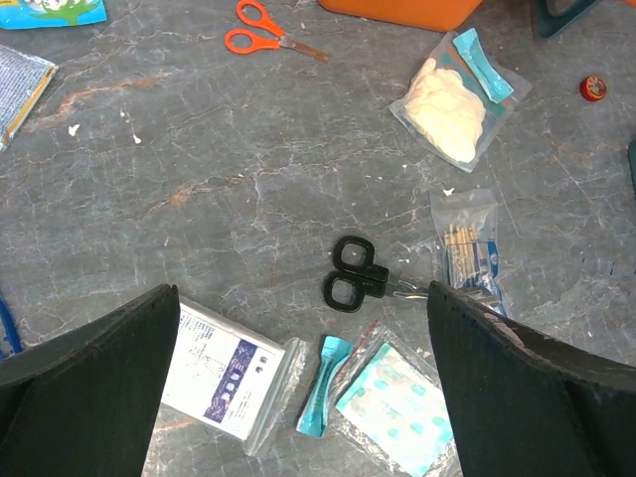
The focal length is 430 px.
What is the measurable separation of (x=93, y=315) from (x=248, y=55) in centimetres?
24.6

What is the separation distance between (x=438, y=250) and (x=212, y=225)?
19.3 centimetres

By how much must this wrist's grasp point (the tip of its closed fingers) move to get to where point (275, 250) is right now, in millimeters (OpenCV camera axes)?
(-28, -9, 195)

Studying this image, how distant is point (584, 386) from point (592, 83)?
47.3 cm

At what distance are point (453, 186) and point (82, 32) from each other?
1.111 feet

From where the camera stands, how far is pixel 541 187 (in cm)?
41.0

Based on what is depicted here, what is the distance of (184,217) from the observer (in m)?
0.33

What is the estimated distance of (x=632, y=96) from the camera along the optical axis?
1.490 feet

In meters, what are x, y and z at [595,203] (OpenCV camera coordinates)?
(0.269, -0.034, 0.421)

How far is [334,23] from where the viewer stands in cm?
39.2

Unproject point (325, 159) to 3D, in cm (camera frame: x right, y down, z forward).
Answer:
(0.6, -6.7, 36.7)

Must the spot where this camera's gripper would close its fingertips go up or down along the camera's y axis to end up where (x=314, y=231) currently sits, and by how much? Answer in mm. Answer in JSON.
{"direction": "up", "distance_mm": 25}

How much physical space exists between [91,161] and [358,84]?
9.15 inches

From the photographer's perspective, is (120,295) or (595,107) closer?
(120,295)

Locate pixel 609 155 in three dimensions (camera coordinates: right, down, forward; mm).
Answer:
(292, -83, 434)

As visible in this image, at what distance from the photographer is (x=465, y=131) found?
39.1 cm

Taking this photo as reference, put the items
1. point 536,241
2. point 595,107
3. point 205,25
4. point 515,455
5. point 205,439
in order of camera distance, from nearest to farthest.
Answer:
point 515,455
point 205,439
point 205,25
point 536,241
point 595,107

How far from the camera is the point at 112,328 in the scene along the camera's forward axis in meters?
0.10

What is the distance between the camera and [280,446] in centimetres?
32.0

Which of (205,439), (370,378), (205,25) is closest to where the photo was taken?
(205,439)

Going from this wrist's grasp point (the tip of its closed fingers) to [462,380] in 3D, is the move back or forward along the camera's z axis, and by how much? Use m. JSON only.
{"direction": "back", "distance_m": 0.034}

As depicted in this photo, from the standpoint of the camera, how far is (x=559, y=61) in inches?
17.38

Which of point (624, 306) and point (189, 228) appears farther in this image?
point (624, 306)

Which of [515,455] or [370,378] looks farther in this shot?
[370,378]

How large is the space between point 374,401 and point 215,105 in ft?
0.89

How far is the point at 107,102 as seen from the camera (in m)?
0.34

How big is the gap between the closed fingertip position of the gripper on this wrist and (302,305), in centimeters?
19.6
